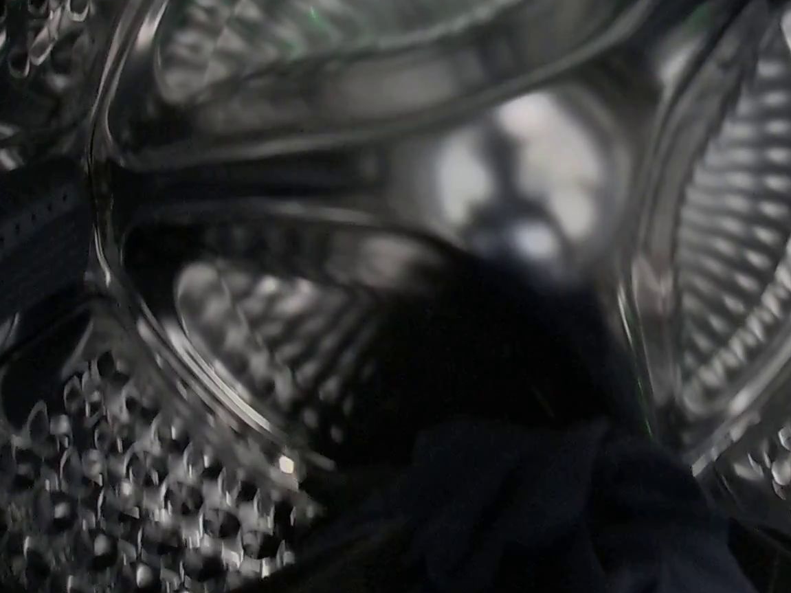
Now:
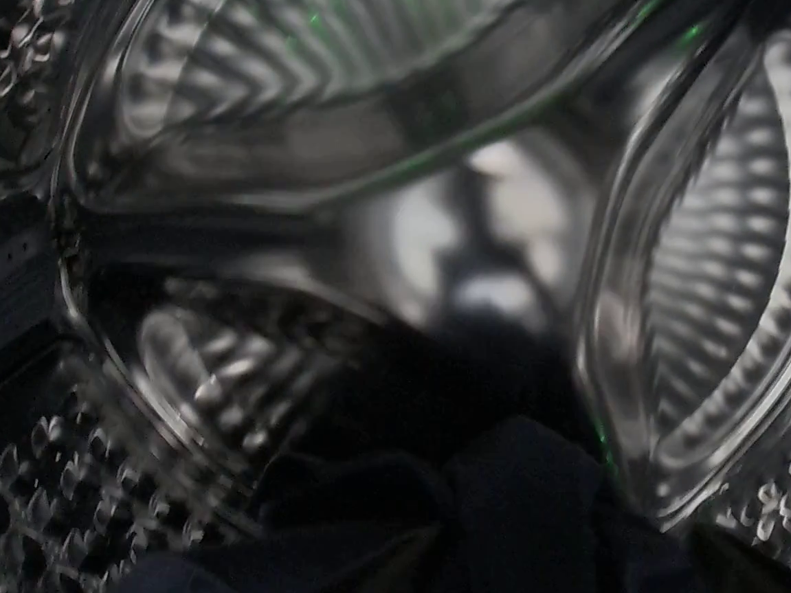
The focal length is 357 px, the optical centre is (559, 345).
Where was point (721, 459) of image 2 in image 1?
[742, 406]
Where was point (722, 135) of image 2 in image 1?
[742, 96]
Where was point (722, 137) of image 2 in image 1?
[742, 98]
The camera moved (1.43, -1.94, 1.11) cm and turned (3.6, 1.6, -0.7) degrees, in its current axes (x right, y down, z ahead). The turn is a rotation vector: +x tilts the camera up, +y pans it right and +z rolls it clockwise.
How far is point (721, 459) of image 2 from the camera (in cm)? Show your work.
In image 1: (742, 406)
Lens distortion: too large to triangulate
Depth ~ 25.6 cm
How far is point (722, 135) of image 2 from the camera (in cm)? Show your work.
In image 1: (742, 96)
Lens distortion: too large to triangulate
Depth ~ 13.9 cm
